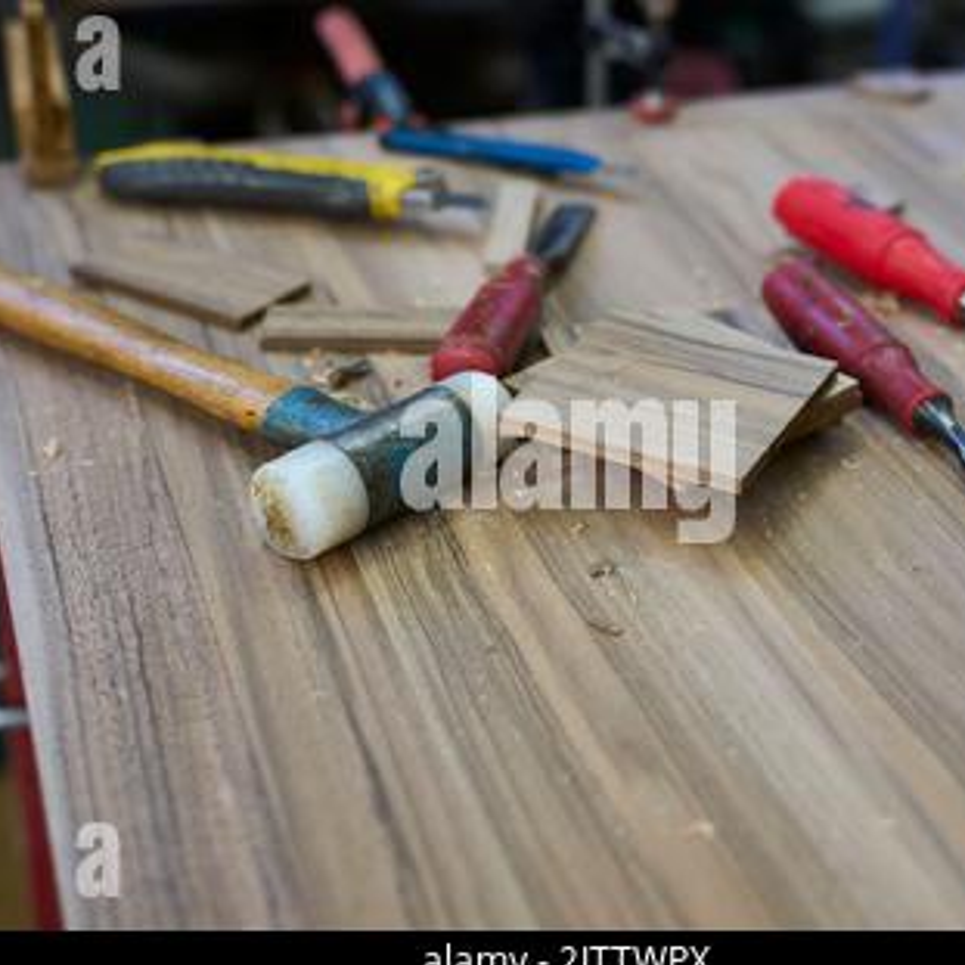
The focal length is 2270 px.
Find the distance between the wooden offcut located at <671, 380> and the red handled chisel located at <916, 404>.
About 9.9 cm, straight-line.
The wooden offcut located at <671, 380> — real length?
Roughly 13.0 cm at its longest.
